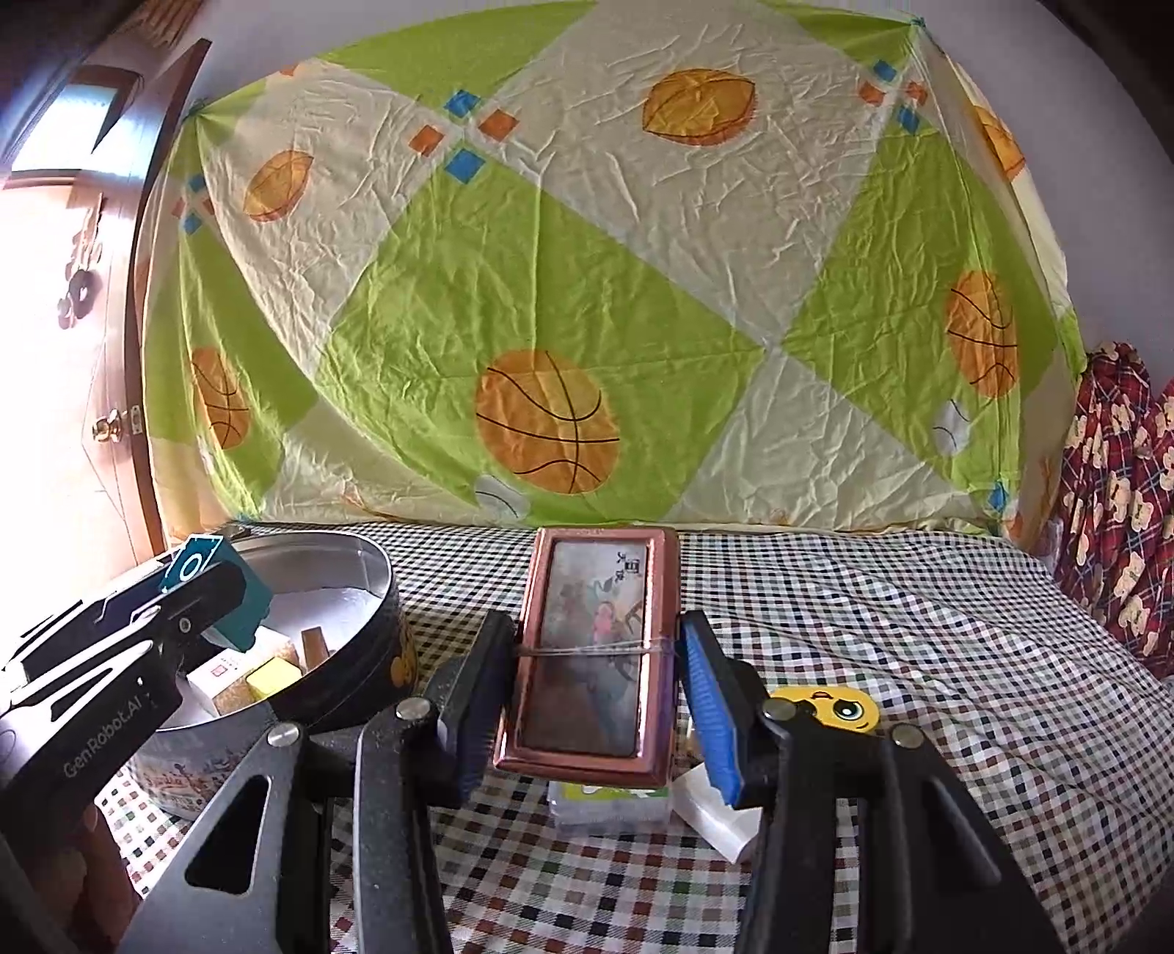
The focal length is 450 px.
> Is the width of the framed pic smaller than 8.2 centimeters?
Yes.
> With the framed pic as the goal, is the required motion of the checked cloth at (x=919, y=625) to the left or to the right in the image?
left
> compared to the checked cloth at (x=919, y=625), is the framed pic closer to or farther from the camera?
closer
